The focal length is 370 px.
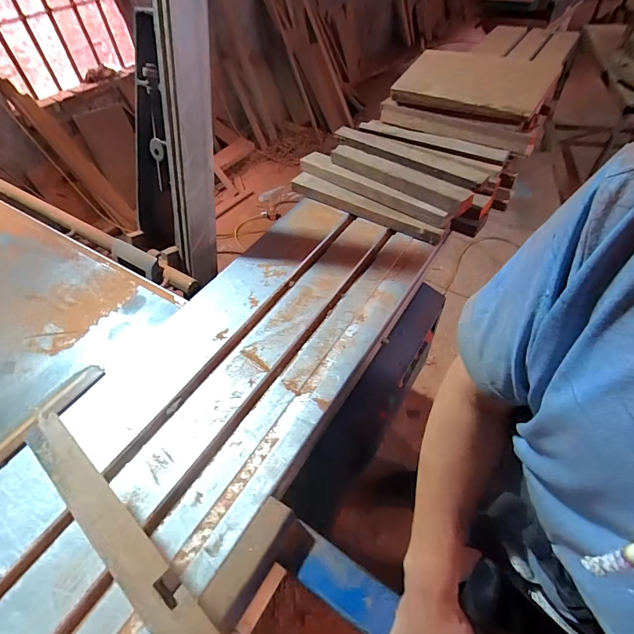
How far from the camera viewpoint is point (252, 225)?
7.463ft

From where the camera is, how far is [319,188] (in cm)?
93.8

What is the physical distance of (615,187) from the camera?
0.218 m

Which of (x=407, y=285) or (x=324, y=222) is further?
(x=324, y=222)

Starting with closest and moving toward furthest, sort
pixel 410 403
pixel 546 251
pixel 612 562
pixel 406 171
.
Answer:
pixel 612 562, pixel 546 251, pixel 406 171, pixel 410 403

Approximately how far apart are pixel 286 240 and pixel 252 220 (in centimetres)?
154.2

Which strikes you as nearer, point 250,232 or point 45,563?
point 45,563

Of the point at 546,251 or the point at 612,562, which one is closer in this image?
the point at 612,562

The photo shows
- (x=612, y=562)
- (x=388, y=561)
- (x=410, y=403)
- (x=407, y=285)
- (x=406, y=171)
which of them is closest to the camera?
(x=612, y=562)

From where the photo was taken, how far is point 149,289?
78.1 centimetres

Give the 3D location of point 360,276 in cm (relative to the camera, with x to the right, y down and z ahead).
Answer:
(9.2, -8.4, 77.3)

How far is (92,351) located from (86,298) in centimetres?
15.0

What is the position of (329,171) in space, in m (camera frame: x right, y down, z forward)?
(0.032, -0.368, 0.929)

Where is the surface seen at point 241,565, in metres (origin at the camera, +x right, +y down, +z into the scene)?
(-0.095, 0.314, 0.464)

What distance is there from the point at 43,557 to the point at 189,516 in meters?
0.194

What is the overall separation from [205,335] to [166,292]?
164 mm

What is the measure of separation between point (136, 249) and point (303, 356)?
50.2 cm

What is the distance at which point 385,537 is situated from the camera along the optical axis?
1.199 meters

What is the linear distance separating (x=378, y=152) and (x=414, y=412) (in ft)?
3.308

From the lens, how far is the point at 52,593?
1.512 ft

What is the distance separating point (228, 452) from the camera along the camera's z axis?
1.819 ft

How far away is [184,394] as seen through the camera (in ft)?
2.059

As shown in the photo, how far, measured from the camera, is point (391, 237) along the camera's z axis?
0.837 metres
